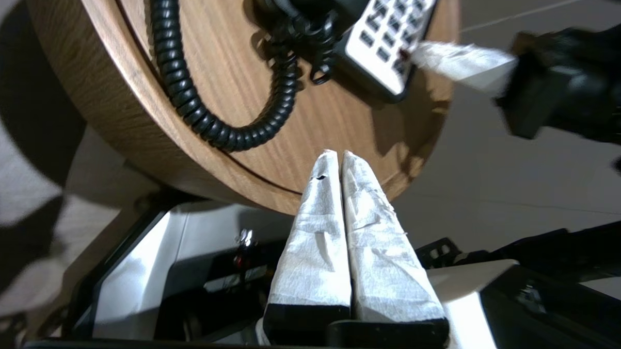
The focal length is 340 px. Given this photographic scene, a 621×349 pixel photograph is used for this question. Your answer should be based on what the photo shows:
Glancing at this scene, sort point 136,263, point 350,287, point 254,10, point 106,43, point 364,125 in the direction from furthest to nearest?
point 136,263, point 364,125, point 254,10, point 106,43, point 350,287

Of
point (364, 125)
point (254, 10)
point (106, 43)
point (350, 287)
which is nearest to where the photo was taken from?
point (350, 287)

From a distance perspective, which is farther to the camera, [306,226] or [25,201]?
[25,201]

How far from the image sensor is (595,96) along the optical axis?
0.231m

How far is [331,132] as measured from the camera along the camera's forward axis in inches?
11.85

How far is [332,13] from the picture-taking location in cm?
21.0

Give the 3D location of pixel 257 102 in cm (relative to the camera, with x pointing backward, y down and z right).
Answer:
(-24.8, -5.3, -3.9)

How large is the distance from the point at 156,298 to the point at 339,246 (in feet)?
1.938

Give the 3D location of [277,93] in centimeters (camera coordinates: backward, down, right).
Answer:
(-24.6, -5.9, -2.4)

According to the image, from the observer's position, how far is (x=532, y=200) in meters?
0.899

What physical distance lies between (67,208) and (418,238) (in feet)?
3.334

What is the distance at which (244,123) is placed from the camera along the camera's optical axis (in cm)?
24.2

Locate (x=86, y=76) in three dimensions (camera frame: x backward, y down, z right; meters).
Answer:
(-0.219, -0.065, -0.146)

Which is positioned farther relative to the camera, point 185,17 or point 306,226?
point 185,17

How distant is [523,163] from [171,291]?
92.2 centimetres

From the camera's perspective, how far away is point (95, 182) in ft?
2.645

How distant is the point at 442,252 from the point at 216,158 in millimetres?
627

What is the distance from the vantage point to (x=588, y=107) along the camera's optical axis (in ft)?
0.772

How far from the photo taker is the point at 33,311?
75.3cm

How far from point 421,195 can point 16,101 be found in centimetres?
111.1

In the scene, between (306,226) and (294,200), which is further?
(294,200)

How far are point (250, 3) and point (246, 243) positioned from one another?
541mm

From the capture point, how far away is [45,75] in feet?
2.344
